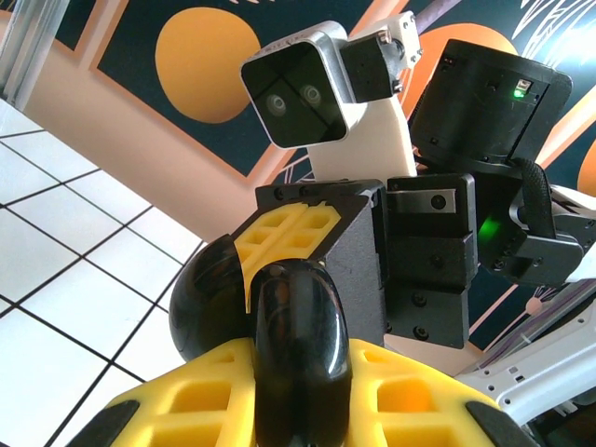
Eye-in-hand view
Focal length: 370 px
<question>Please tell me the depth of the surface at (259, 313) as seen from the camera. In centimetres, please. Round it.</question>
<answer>about 8 centimetres</answer>
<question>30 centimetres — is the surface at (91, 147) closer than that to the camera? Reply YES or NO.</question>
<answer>NO</answer>
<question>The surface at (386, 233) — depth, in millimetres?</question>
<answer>about 154 millimetres</answer>
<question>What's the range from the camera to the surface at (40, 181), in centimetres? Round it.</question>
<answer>about 48 centimetres</answer>
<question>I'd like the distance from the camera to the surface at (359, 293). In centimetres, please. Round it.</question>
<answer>about 13 centimetres</answer>
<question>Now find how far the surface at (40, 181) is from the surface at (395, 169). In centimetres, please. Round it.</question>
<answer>about 50 centimetres</answer>
